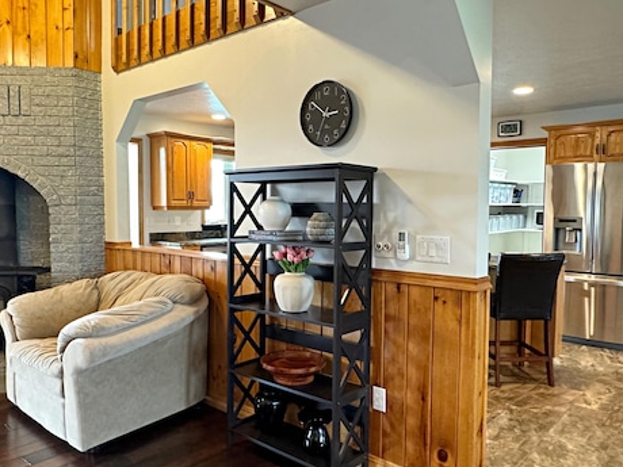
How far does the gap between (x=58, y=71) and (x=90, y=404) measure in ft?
9.00

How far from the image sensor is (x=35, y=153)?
4.09 m

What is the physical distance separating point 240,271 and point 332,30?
4.95 feet

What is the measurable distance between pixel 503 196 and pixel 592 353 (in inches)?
98.1

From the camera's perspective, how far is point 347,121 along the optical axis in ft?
8.50

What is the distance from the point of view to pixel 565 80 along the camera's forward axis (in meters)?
4.10

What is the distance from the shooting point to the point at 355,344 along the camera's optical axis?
2.47 metres

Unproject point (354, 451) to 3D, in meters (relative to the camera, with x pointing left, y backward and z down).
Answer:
(-0.22, -2.59, 1.11)

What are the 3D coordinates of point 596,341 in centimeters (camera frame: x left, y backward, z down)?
(-277, -497, 105)

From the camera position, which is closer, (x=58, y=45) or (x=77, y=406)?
(x=77, y=406)

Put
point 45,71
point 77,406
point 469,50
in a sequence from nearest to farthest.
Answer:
point 469,50, point 77,406, point 45,71

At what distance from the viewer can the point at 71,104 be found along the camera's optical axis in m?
4.10

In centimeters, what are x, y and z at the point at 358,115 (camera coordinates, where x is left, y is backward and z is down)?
(-24, -259, -60)

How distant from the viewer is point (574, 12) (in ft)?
8.98

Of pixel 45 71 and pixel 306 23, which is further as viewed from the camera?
pixel 45 71

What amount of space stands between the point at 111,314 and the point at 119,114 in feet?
6.41

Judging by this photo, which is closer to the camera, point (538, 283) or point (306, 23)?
point (306, 23)

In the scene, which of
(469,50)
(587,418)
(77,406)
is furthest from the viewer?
(587,418)

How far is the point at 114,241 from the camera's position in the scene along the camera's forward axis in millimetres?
4317

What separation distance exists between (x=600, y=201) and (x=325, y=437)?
149 inches

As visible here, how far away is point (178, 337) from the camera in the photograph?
3116 millimetres

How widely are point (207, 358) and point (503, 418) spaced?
197 cm

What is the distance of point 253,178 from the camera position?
2.72m
